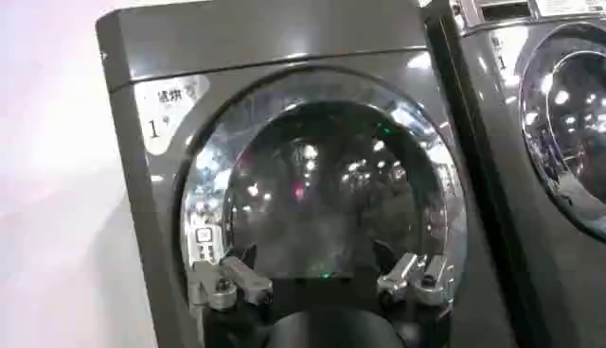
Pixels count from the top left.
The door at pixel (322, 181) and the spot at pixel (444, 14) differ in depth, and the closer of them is the door at pixel (322, 181).
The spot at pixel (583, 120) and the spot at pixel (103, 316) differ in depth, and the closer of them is the spot at pixel (583, 120).
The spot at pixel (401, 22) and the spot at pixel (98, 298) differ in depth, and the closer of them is the spot at pixel (401, 22).
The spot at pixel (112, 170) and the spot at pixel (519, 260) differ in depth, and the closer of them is the spot at pixel (519, 260).
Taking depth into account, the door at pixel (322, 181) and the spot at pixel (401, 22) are 40 centimetres apart.
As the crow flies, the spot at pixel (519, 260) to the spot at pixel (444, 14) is 62 centimetres.
